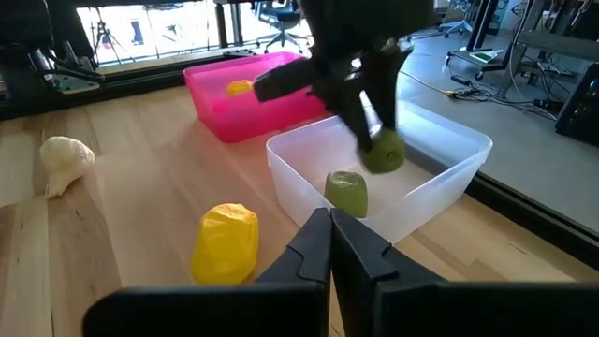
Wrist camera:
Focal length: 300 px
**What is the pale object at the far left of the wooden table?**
A garlic bulb

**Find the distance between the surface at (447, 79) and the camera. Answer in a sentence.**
The surface at (447, 79) lies at roughly 118.9 inches from the camera.

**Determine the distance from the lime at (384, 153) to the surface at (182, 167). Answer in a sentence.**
Taking depth into account, the lime at (384, 153) and the surface at (182, 167) are 8.9 inches apart.

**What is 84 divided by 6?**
14

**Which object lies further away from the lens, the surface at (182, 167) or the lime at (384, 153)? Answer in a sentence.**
Of the surface at (182, 167) and the lime at (384, 153), the one with the larger depth is the surface at (182, 167).

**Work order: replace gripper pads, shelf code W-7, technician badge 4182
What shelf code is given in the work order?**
W-7

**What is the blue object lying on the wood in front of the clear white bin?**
The object lying there is yellow, not blue.

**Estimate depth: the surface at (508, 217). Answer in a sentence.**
The z-distance from the camera to the surface at (508, 217) is 11.5 inches.

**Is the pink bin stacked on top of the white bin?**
No

